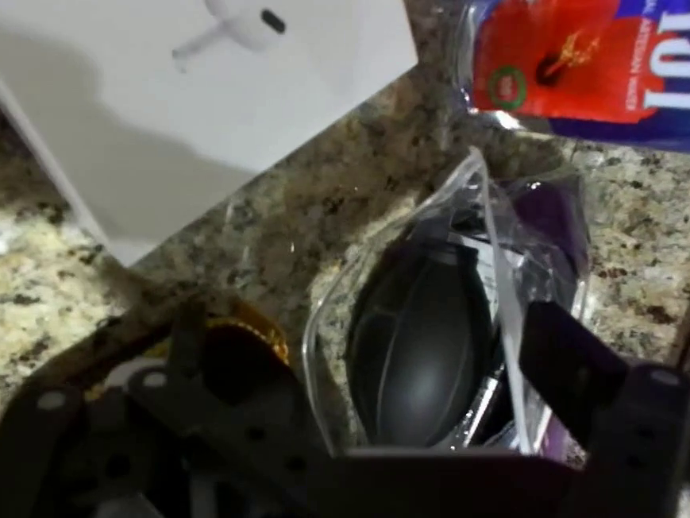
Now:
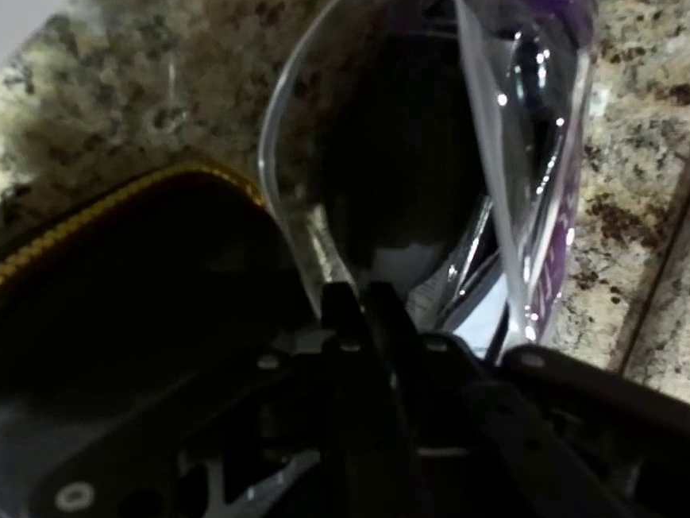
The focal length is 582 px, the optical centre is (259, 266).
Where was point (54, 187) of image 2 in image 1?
[138, 322]
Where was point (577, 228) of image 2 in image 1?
hidden
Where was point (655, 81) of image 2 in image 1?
[635, 299]
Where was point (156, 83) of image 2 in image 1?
[236, 249]
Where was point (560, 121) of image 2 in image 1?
hidden
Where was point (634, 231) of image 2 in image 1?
hidden
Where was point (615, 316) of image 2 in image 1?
hidden
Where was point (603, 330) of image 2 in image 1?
hidden
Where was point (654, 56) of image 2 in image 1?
[634, 278]
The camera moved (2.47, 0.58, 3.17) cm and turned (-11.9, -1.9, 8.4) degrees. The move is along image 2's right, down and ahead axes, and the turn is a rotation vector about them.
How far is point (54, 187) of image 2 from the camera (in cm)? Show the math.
Same point in image 1: (138, 322)
Lens distortion: small
Without the rotation = (138, 322) rotated by (11.9, 1.9, -8.4) degrees = (159, 217)
Parallax in x = 159 - 54 = 105 px
Pixels from centre = 159 - 259 = -100 px
Depth = (focal length · move right - pixels from centre · move ahead) / parallax = (582 · 2.47 - (-100) · 3.17) / 105 = (1437.54 - (-317)) / 105 = 1754.54 / 105 = 16.7 cm
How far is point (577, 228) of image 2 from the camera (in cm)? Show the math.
Same point in image 1: hidden, so can't triangulate
Depth by eye ≈ 26.1 cm
